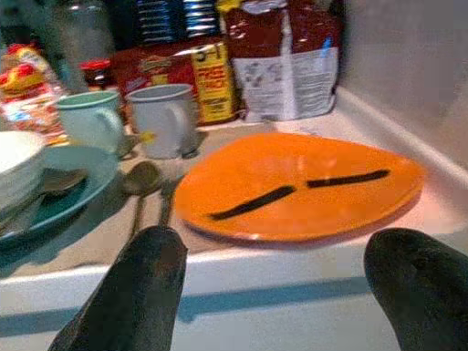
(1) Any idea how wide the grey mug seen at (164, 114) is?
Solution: I'd estimate 7.5cm.
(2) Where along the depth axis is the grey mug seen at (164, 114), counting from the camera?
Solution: Roughly 42.9cm from the viewpoint.
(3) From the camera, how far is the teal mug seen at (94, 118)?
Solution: Close to 43.6cm.
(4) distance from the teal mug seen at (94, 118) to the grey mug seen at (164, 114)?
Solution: Best guess: 8.6cm.
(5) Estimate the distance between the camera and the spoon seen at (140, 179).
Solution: About 38.9cm from the camera.
